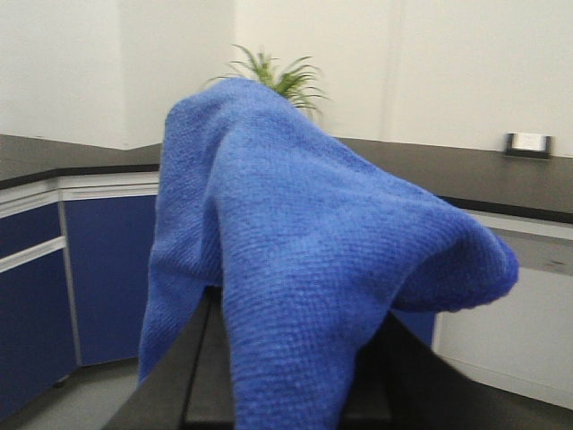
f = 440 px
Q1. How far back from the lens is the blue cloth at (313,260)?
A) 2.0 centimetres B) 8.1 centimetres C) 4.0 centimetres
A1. B)

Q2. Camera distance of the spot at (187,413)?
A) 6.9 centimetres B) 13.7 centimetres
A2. A)

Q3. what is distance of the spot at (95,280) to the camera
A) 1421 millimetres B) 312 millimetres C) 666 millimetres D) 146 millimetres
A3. A)

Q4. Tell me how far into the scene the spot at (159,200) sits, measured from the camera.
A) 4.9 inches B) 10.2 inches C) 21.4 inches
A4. A)

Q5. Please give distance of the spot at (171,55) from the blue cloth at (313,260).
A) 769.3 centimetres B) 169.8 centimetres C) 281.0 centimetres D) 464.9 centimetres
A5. B)

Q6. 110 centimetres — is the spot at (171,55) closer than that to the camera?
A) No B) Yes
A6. A)

